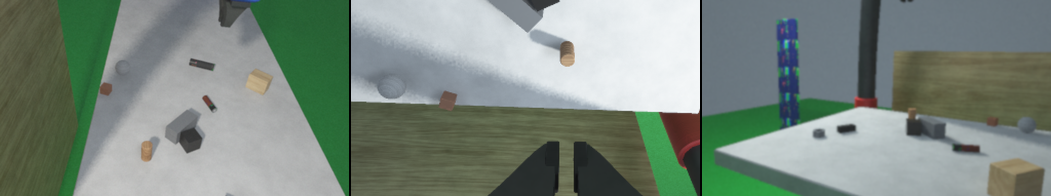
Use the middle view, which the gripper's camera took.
- So is the block located at [513, 2] left of the fingers, or right of them?
- left
- From the wrist camera, does the ball show up left or right of the gripper?
- left
- How far ahead of the fingertips, in the direction they point, is the ball? Report lengths in cm.
- 26.1 cm
- In a straight line, how far is the cylinder from the fingertips? Report lengths in cm.
- 26.9 cm
- From the fingertips, how far forward (along the gripper axis) is the block located at [513, 2]? Report lengths in cm.
- 25.8 cm
